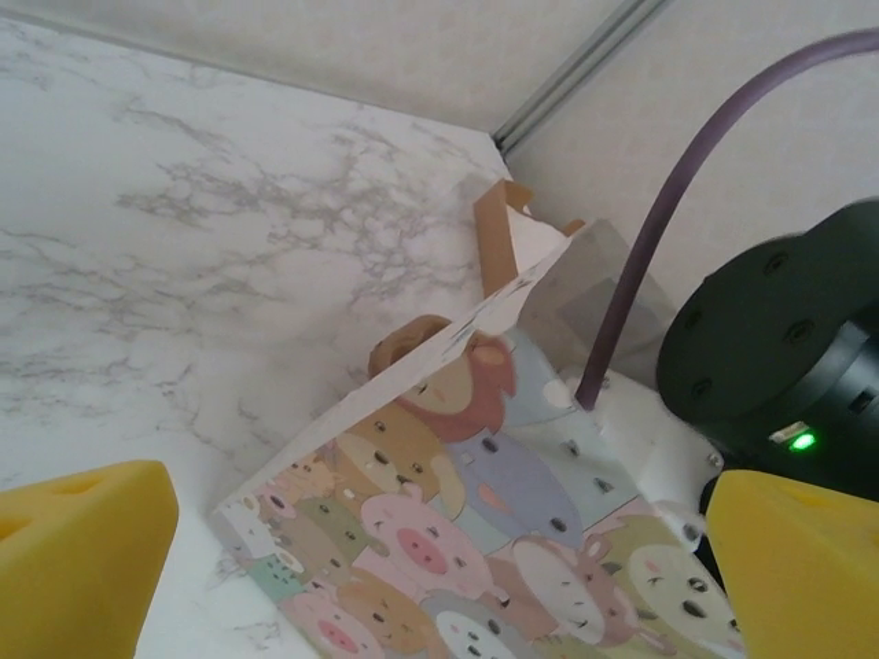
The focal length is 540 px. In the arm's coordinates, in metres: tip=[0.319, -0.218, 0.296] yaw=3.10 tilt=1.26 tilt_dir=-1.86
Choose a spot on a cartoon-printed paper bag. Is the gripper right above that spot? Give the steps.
Cartoon-printed paper bag: at (453, 515)
Spot straight below the gripper: (106, 648)
Error right in the image ≈ 0.075 m
Error up in the image ≈ 0.036 m
Image right, in the arm's axes = (cos(yaw), sin(yaw)) = (cos(3.10), sin(3.10)) = (-0.999, 0.042)
Image up, in the arm's axes = (-sin(yaw), cos(yaw)) = (-0.042, -0.999)
Move = error right * image right + error up * image up = 0.075 * (-0.999, 0.042) + 0.036 * (-0.042, -0.999) = (-0.076, -0.033) m
Goal = tip + move = (0.319, -0.218) + (-0.076, -0.033) = (0.243, -0.251) m
Distance to move = sqrt((-0.076)^2 + (-0.033)^2) = 0.083 m
Lined up (within 0.02 m)? 0.083 >= 0.02, so no
